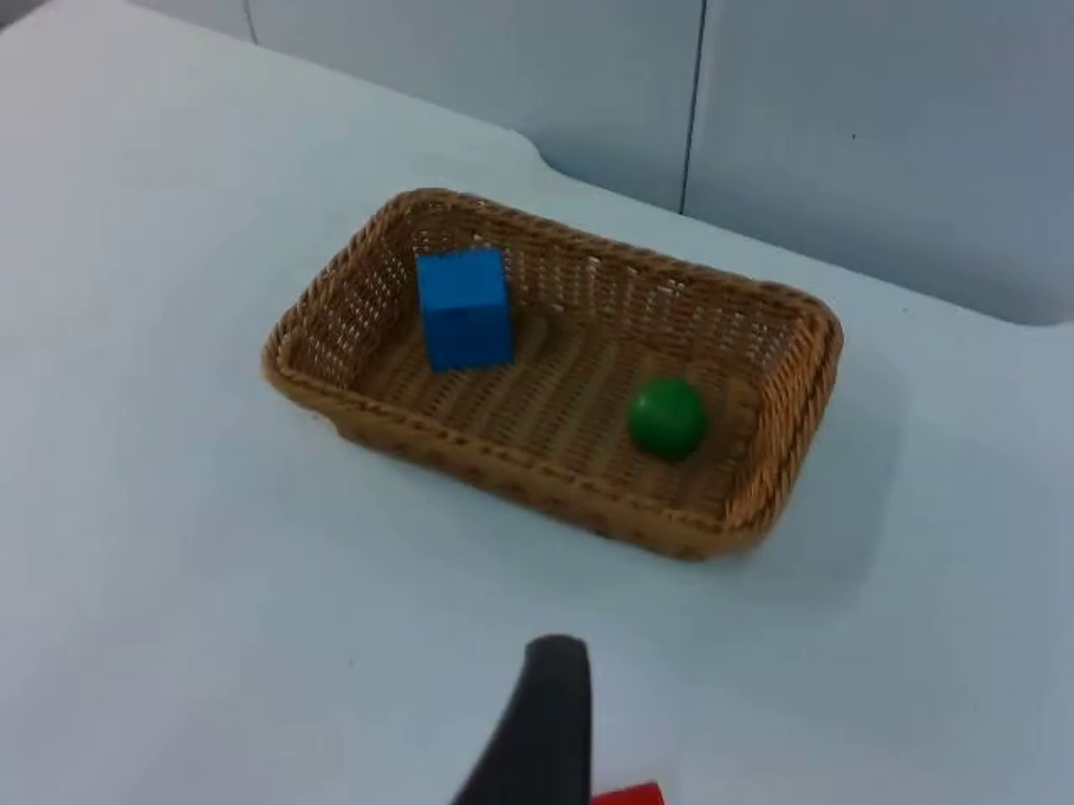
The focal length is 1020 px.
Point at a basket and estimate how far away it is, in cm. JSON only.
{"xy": [519, 462], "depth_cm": 50.5}
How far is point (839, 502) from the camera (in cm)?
56.8
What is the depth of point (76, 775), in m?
0.480
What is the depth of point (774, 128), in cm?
66.6
